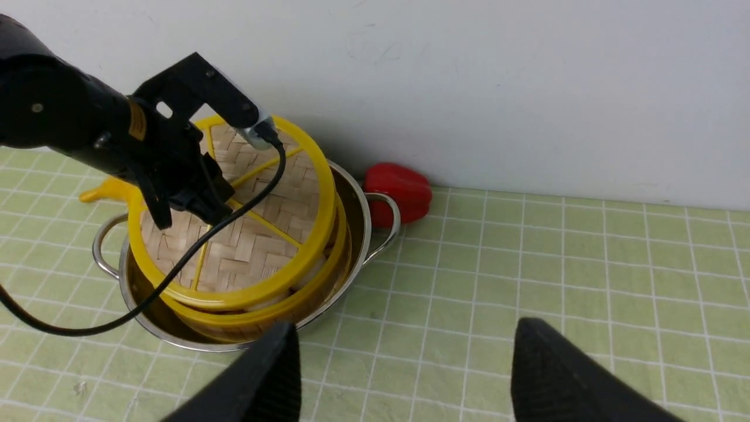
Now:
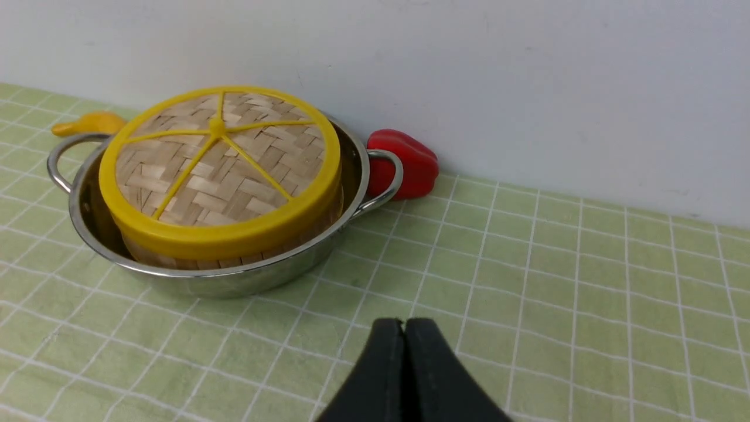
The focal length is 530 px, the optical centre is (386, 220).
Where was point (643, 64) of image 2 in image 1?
[603, 91]
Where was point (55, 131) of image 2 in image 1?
[82, 199]
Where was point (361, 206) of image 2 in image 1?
[369, 254]
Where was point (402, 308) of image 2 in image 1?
[416, 334]
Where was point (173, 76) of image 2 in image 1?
hidden
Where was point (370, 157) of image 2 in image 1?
[368, 199]
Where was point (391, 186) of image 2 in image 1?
[393, 231]
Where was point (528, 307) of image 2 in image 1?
[522, 317]
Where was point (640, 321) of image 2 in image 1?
[619, 317]
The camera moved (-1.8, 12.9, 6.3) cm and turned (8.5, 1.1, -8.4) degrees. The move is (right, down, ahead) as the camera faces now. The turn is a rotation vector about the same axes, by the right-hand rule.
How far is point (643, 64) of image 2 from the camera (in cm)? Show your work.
In image 1: (603, 91)
Lens distortion: small
With the camera's turn undone = (603, 91) rotated by (-8.5, -1.1, 8.4) degrees = (597, 203)
Parallax in y = 203 - 64 = 139 px
Pixels from centre = 203 - 220 = -17 px
Depth = (focal length · move down - pixels from centre · move ahead) / parallax = (530 · 12.9 - (-17) · 6.3) / 139 = (6837 - (-107.1)) / 139 = 6944.1 / 139 = 50.0 cm
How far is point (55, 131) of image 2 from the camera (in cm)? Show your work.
In image 1: (82, 199)
Lens distortion: small
With the camera's turn undone = (82, 199) rotated by (-8.5, -1.1, 8.4) degrees = (69, 232)
Parallax in y = 232 - 131 = 101 px
Pixels from centre = 232 - 220 = 12 px
Depth = (focal length · move down - pixels from centre · move ahead) / parallax = (530 · 12.9 - 12 · 6.3) / 101 = (6837 - 75.6) / 101 = 6761.4 / 101 = 66.9 cm
